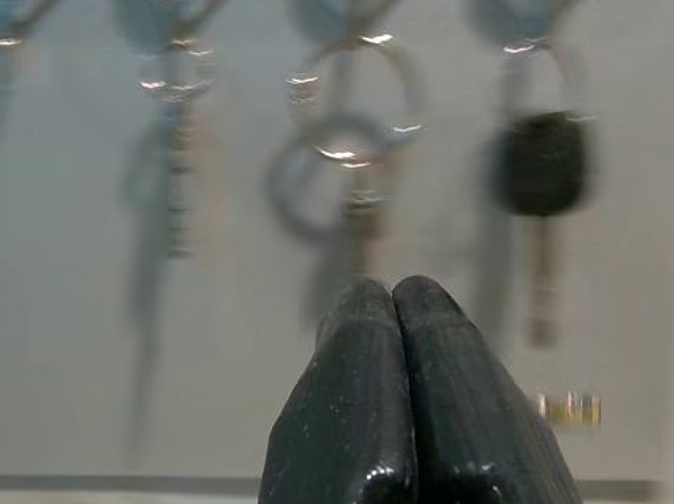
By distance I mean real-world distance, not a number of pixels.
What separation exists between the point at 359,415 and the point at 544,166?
0.142 m

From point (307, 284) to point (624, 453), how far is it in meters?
0.134

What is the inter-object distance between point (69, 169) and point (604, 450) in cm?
21.6

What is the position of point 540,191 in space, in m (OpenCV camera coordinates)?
(0.067, -0.020, 0.179)

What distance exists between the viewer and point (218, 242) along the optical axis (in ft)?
0.620

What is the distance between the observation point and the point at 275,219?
18.7cm

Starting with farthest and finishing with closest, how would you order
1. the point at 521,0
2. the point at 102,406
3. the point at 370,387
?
the point at 102,406 → the point at 521,0 → the point at 370,387

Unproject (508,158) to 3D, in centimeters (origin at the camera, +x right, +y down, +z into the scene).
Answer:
(5.6, -3.0, 17.8)

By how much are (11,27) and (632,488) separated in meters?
0.274

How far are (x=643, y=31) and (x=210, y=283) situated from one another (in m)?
0.164

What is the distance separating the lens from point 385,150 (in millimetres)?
181

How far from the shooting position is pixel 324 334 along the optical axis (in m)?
0.078

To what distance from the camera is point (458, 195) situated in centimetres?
18.2

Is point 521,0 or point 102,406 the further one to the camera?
point 102,406

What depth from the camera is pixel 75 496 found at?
0.690 feet

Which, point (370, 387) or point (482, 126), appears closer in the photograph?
point (370, 387)

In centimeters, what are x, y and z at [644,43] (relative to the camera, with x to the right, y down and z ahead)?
(9.8, -6.6, 17.4)

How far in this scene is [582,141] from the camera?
0.580 feet

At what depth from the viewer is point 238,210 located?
18.7cm

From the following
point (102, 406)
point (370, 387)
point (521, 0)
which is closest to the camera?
point (370, 387)

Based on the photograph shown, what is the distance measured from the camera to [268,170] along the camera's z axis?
0.605 feet

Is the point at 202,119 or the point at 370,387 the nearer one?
the point at 370,387

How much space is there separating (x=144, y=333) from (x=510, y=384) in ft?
0.518
